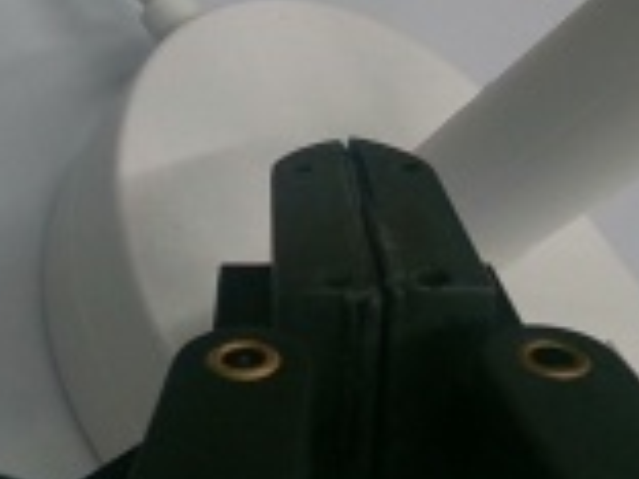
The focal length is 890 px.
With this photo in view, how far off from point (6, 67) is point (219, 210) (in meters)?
0.06

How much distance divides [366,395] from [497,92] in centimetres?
5.5

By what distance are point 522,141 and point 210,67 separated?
0.05 meters

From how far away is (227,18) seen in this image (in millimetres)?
145

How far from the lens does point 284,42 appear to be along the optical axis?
0.491 feet

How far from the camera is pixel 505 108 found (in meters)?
0.12

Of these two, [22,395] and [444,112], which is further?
[444,112]

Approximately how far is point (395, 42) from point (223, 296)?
9.3 cm

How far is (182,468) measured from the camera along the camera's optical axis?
0.194 feet

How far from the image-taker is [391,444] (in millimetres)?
79

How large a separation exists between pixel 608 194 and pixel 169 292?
0.06 metres

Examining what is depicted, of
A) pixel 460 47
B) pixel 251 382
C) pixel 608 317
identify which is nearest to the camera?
pixel 251 382

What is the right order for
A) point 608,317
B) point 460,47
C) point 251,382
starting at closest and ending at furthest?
point 251,382
point 608,317
point 460,47

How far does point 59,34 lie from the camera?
16.2 cm

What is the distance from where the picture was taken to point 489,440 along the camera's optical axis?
71mm

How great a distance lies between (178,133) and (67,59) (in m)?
0.05

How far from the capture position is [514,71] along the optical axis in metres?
0.12

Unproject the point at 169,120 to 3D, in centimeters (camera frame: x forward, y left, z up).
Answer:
(12.8, 2.2, 1.7)

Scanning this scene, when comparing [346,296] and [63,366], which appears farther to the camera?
[63,366]

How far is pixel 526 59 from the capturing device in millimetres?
116

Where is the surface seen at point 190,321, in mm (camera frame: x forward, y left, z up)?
(114, 17, -10)

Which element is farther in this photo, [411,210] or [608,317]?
[608,317]

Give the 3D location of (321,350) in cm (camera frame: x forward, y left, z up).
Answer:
(7.8, 0.0, -0.9)
